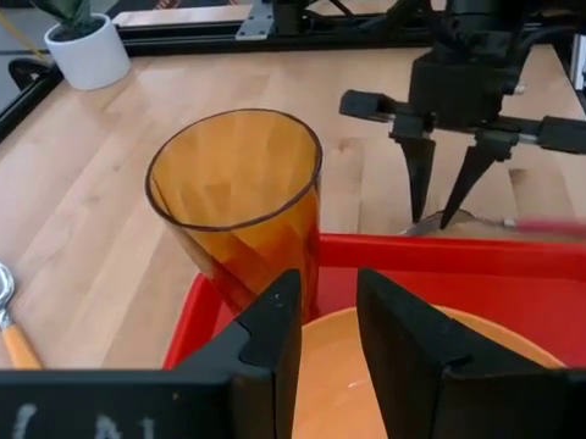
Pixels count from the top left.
1. If pixel rows were numbered from the bottom of the photo upward, which of the amber cup near x=233, y=171 or the orange-yellow handle near x=25, y=359 would sit on a higher-numbered row?
the amber cup
2. To drag the orange-yellow handle near x=25, y=359 away from the amber cup near x=233, y=171, should I pull it leftward in the picture?
yes
3. An arrow in the image starts at the amber cup near x=233, y=171 and ends at the orange-yellow handle near x=25, y=359. Ignoring vertical movement, which way does it point, right or left?
left
